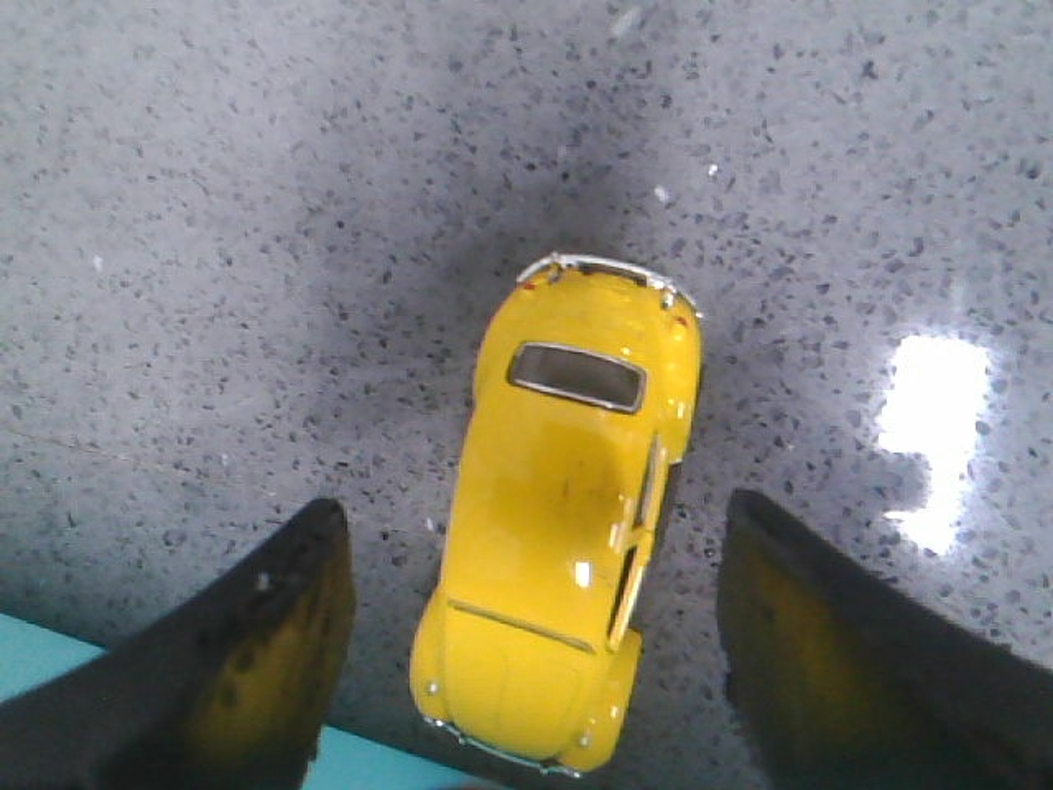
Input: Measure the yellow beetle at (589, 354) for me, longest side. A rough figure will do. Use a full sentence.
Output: The object referred to as the yellow beetle at (589, 354) is roughly 10 cm long.
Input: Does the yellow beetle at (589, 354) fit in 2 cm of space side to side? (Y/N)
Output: N.
